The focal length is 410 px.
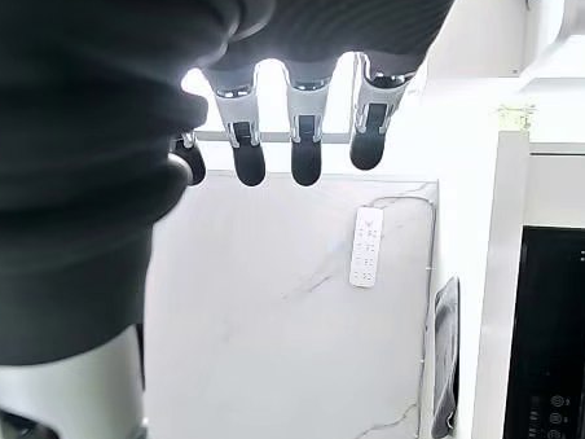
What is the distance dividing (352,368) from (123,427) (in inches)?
38.32

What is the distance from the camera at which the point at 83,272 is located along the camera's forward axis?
2.26 inches

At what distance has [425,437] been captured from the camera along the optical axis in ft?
2.721

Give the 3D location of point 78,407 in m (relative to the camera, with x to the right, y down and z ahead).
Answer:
(-0.034, 0.030, 0.063)

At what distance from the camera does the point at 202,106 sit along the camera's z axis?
0.071m

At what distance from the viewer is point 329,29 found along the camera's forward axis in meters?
0.080

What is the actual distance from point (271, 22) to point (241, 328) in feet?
3.327

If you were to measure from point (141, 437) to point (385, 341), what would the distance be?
37.08 inches

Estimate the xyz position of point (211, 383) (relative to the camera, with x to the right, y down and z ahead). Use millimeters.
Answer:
(-214, 432, 1053)

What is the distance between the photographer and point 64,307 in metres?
0.057

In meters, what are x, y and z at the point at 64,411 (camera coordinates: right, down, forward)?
(-0.036, 0.030, 0.062)

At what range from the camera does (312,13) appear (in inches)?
2.95

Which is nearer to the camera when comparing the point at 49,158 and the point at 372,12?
the point at 49,158

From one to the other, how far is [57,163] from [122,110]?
0.035 ft

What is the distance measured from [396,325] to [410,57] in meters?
0.917

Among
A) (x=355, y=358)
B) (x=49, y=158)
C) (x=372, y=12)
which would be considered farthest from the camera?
(x=355, y=358)

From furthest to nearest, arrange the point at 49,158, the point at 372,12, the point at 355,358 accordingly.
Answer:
the point at 355,358 > the point at 372,12 > the point at 49,158

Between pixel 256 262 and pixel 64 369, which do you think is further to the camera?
pixel 256 262

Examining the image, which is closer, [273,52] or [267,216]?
[273,52]

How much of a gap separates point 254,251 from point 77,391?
95.8 centimetres

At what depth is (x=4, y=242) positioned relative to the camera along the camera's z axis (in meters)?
0.051

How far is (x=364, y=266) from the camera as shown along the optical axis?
0.955 m

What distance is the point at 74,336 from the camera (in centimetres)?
5.9
